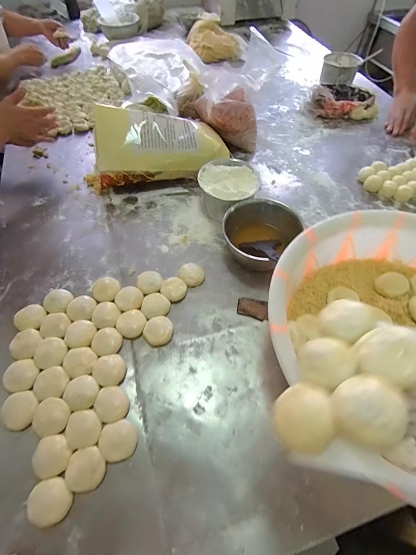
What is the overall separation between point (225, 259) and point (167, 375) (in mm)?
301

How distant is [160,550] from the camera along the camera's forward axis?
1.350 feet

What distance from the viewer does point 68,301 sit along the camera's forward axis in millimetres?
616

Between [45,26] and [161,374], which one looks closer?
[161,374]

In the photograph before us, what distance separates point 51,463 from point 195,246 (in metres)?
0.501

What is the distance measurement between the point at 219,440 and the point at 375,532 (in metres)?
0.612

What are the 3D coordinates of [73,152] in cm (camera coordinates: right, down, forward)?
(-42.0, -39.1, 89.7)

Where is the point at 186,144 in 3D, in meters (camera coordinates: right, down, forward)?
(-0.058, -0.356, 0.767)

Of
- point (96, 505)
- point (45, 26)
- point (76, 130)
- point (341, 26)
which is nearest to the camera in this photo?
point (96, 505)

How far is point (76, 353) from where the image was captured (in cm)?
55.0

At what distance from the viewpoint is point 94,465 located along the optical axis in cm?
45.5

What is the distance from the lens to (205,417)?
0.505 m

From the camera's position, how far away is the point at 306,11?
1806 millimetres

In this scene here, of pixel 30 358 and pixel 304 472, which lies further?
pixel 30 358

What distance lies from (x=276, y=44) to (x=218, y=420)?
1.777 meters

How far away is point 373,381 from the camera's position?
262 mm

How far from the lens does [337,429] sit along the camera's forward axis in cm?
24.9

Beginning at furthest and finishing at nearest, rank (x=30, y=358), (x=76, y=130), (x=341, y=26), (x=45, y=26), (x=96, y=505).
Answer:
(x=341, y=26), (x=45, y=26), (x=76, y=130), (x=30, y=358), (x=96, y=505)

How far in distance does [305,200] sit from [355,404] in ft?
2.148

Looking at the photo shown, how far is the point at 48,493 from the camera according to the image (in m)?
0.436

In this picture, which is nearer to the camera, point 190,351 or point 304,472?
point 304,472

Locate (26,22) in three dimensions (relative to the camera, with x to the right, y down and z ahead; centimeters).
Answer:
(-68.8, -96.9, 108.9)

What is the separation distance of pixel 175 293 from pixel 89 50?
1267mm
